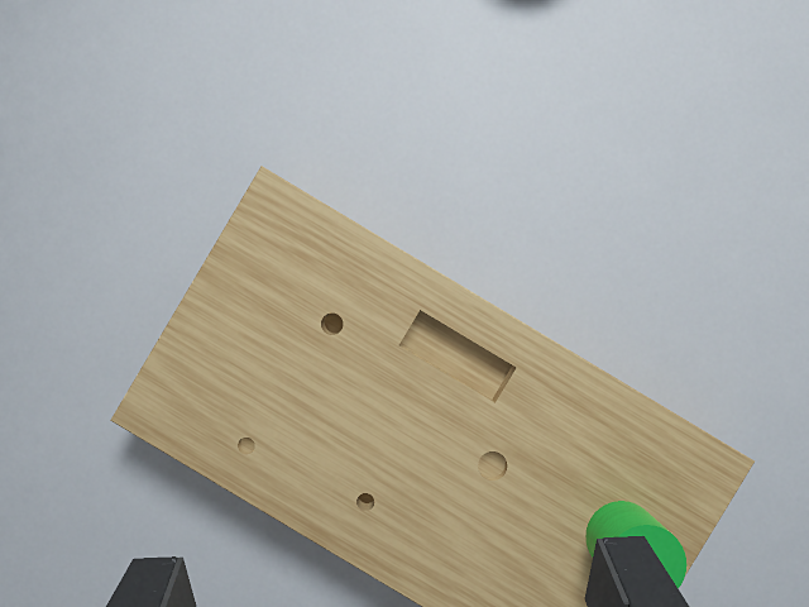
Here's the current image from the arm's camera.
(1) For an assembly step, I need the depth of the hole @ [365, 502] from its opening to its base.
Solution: 0.007 metres
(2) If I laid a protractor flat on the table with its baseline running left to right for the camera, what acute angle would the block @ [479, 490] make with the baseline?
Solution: 31 deg
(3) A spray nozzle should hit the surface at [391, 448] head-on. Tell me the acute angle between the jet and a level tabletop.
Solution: 90 deg
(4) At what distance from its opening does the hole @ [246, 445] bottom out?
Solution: 0.003 metres
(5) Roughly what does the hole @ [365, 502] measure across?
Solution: 0.006 metres
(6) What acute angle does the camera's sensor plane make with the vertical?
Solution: 89 deg
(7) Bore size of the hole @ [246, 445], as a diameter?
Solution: 0.006 metres
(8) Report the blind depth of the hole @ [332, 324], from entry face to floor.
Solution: 0.009 metres
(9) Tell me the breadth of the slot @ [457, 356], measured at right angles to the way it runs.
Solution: 0.014 metres
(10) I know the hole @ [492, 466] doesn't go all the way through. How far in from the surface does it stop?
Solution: 0.004 metres
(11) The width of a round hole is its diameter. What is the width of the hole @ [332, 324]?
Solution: 0.008 metres
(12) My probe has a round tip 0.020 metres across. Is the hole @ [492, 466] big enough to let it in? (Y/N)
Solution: N
